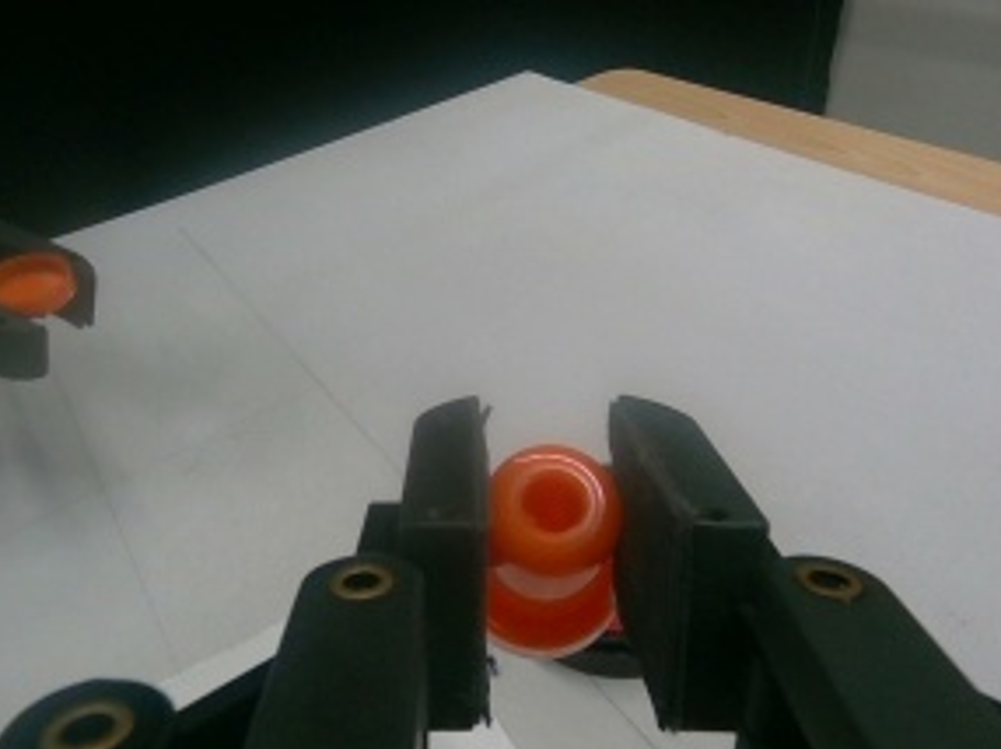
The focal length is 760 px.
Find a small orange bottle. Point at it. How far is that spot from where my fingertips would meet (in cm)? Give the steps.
Where the fingertips would meet: at (541, 463), depth ≈ 11.2 cm
Small orange bottle: at (551, 495), depth ≈ 9.5 cm
Forward = object depth − fingertip depth = 9.5 − 11.2 = -1.7 cm
Right of the fingertips ≈ 0.0 cm
Down from the fingertips ≈ 0.3 cm
Straight-line distance = √(forward² + right² + down²) = √((-1.7)² + 0.0² + 0.3²) = 1.7 cm
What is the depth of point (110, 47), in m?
0.478
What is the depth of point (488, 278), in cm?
36.0
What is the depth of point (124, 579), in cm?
24.7
